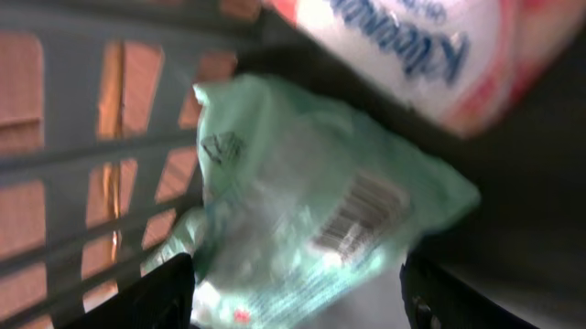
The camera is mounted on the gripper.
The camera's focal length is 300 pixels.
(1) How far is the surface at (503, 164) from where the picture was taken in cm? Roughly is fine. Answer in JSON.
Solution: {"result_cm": 8}
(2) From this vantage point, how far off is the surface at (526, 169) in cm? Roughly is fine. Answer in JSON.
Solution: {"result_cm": 7}
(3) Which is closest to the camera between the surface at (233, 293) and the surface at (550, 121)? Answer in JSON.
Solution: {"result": "surface at (550, 121)"}
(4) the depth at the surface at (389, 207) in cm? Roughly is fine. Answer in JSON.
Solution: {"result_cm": 8}
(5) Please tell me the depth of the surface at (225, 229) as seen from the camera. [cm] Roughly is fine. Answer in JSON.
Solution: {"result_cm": 9}
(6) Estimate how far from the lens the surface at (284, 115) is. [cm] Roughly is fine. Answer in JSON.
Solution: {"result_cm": 8}
